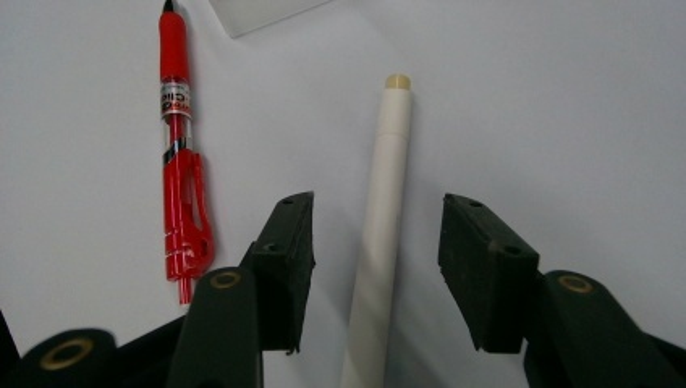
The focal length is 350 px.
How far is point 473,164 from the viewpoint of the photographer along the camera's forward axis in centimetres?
13.8

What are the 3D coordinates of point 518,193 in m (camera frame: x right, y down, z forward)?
(0.067, 0.000, 0.133)

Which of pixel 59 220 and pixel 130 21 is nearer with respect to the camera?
pixel 59 220

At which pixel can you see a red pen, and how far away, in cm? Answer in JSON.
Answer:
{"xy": [177, 162], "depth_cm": 13.5}

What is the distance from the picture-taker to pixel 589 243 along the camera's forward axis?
0.409ft

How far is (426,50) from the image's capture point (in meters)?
0.16

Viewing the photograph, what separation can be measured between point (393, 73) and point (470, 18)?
47 mm

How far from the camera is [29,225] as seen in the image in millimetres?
142

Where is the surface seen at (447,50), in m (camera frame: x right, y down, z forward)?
(0.047, -0.064, 0.157)

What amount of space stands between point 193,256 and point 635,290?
0.15m

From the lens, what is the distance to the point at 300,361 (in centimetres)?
11.8

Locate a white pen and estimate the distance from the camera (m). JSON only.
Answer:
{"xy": [387, 177], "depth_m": 0.129}

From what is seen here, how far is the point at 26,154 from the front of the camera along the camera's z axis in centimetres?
15.4

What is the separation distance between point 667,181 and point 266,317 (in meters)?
0.15

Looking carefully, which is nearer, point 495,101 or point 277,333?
point 277,333

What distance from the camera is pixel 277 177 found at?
141 mm

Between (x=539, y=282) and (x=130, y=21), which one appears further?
(x=130, y=21)

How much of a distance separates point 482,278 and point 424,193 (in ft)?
0.21

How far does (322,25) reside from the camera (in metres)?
0.17
